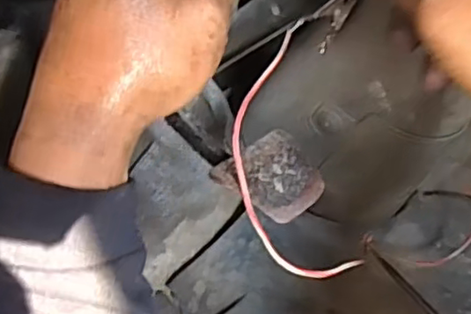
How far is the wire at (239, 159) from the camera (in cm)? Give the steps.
Edges: (285, 33), (350, 270)
True span ≈ 13.8 cm
Span in pixels = √((350 − 285)² + (270 − 33)²) = 246 px
Focal length ≈ 620 px
Depth = focal length × true span / span in pixels = 620 × 13.8 / 246 = 34.8 cm
